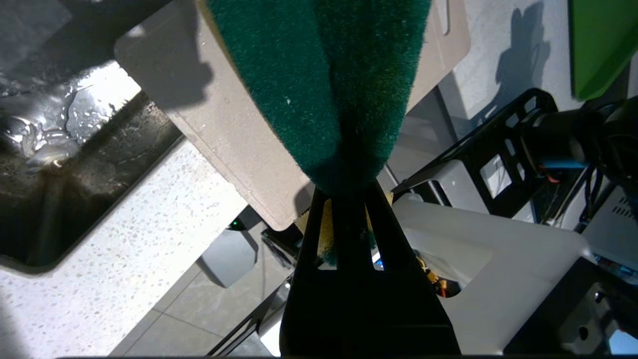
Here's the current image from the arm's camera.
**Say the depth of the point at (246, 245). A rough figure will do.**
About 1.14 meters.

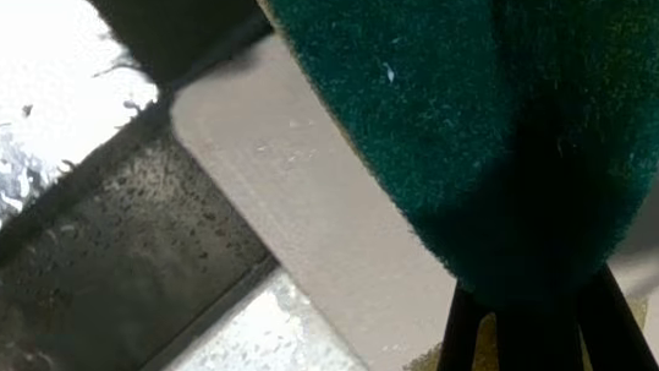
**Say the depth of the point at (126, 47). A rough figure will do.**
About 0.50 meters.

